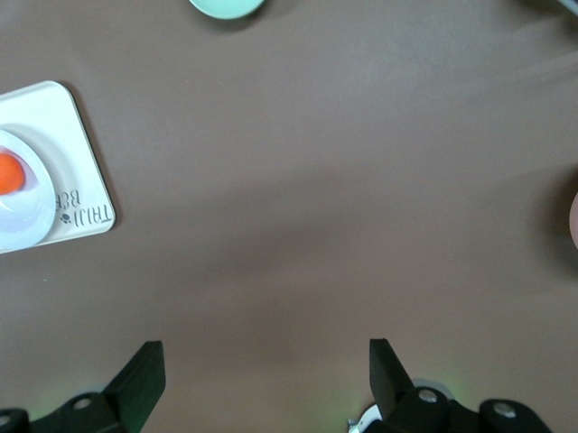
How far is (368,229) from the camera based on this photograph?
570 mm

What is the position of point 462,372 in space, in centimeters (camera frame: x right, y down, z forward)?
(30.6, 27.5, 61.7)

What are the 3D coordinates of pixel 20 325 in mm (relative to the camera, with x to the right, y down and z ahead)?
(-575, 228, 734)

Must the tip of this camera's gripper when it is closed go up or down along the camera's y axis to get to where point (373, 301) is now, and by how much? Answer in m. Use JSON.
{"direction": "down", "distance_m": 0.086}

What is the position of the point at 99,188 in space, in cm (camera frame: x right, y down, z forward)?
(-34.0, -5.3, 61.7)

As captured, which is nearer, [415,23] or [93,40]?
[415,23]

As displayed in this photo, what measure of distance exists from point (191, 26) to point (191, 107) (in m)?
0.12

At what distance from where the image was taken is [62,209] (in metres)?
0.64

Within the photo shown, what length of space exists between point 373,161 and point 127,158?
1.351 ft

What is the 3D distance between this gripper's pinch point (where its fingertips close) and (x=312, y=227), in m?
0.42

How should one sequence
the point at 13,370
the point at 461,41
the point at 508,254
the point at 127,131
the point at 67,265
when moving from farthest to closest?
the point at 13,370
the point at 67,265
the point at 127,131
the point at 508,254
the point at 461,41

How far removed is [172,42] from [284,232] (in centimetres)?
34.6

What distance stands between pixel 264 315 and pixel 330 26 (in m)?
0.49

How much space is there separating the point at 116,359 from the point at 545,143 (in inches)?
34.06

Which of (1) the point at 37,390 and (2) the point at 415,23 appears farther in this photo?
(1) the point at 37,390

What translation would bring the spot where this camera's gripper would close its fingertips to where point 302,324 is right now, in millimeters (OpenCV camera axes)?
(31, 135, 474)

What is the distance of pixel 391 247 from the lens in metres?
0.57

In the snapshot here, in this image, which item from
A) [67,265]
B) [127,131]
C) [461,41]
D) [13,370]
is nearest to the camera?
[461,41]

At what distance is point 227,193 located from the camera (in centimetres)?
58.8

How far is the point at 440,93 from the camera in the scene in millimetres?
499

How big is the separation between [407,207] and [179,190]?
0.38 metres

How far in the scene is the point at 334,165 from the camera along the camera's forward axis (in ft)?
1.80

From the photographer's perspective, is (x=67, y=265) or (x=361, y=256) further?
(x=67, y=265)

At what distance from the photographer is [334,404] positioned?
677mm

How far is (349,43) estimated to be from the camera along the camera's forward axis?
1.635 feet

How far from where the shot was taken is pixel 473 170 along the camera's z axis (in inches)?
20.51

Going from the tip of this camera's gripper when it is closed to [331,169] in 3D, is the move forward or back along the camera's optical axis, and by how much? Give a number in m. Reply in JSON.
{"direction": "forward", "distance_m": 0.388}
